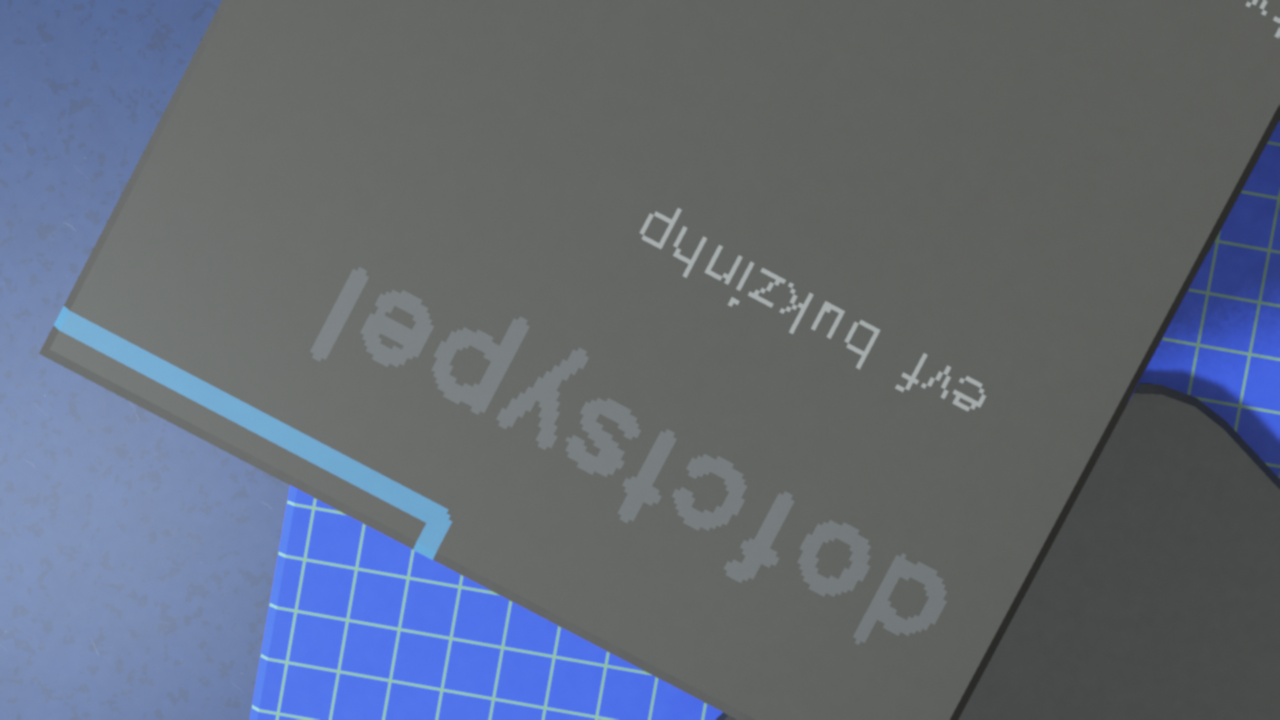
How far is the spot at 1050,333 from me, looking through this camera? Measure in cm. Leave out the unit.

11.3

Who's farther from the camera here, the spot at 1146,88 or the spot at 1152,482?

spot at 1152,482

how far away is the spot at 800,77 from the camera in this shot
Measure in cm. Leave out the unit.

11.2

